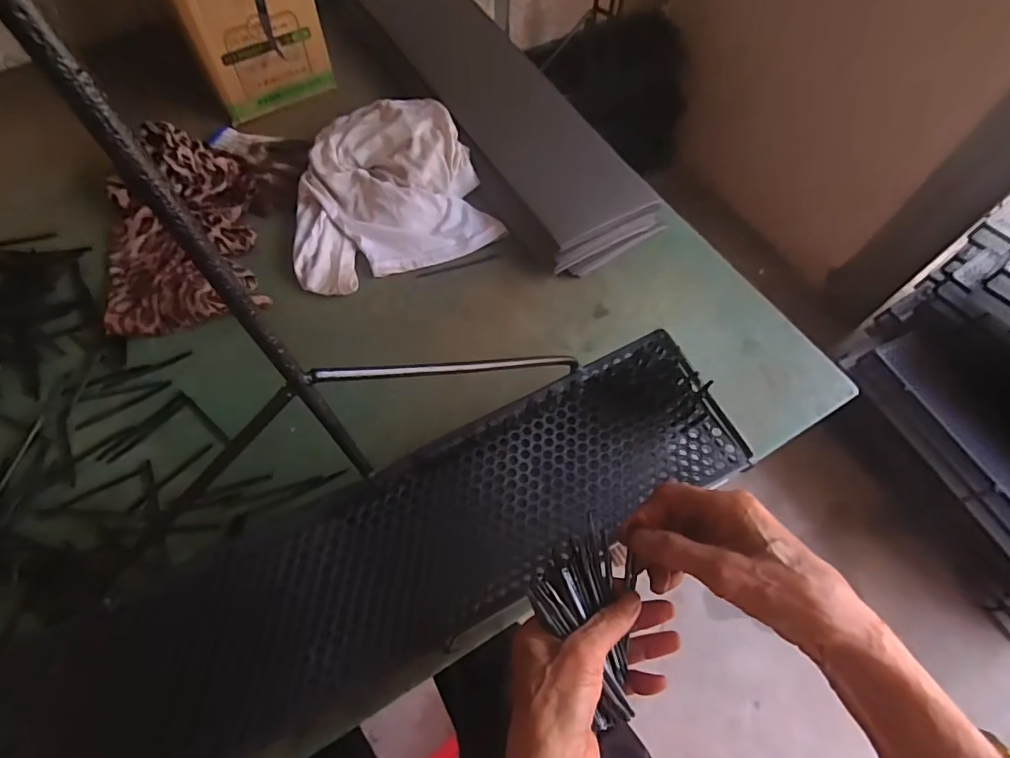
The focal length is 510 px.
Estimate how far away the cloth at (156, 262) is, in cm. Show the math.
Endpoints: (166, 121), (166, 335)
True size ≈ 25.0 cm
Apparent size = 335 − 121 = 214 px
Distance from the camera = focal length × true size ÷ apparent size = 510 × 25.0 ÷ 214 = 59.6 cm
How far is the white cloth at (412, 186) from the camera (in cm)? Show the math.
Endpoints: (301, 287), (499, 221)
True size ≈ 26.4 cm
Apparent size = √((499 − 301)² + (287 − 221)²) = 209 px
Distance from the camera = focal length × true size ÷ apparent size = 510 × 26.4 ÷ 209 = 64.4 cm
